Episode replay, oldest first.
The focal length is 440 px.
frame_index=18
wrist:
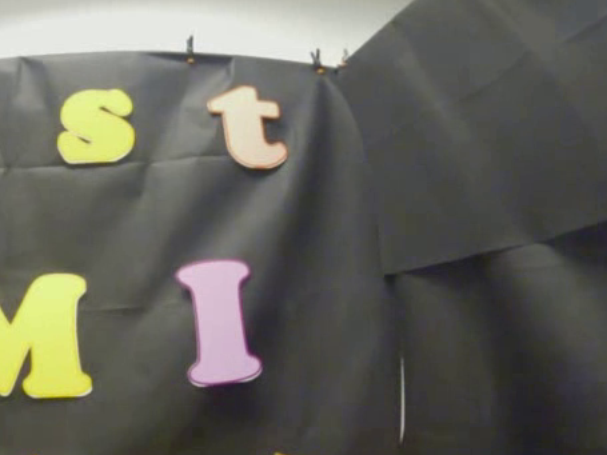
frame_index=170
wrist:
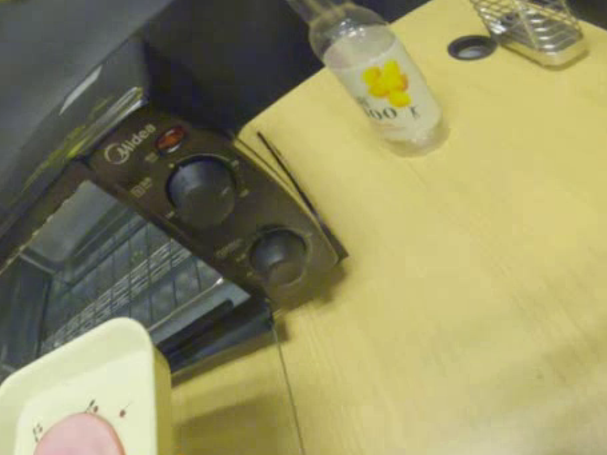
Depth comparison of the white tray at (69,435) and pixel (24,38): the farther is pixel (24,38).
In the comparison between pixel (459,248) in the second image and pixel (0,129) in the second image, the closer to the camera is pixel (459,248) in the second image.
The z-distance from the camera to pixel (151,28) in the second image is 49.0 centimeters.
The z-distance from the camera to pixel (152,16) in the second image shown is 48.0 centimeters.
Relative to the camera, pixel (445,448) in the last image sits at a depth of 19.9 centimeters.
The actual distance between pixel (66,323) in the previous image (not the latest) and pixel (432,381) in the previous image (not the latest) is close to 81.3 centimeters.
